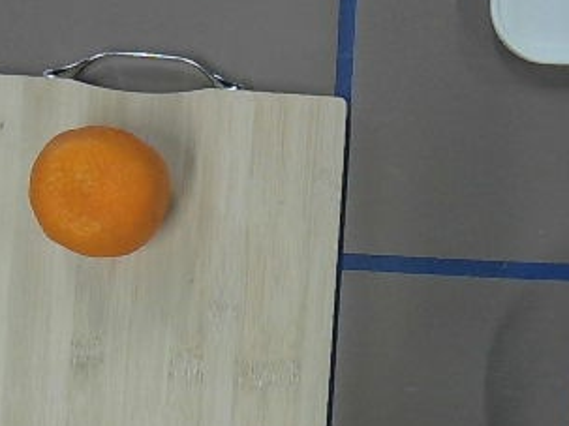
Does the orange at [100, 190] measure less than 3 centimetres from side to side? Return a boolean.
false
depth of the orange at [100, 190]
roughly 0.442 metres
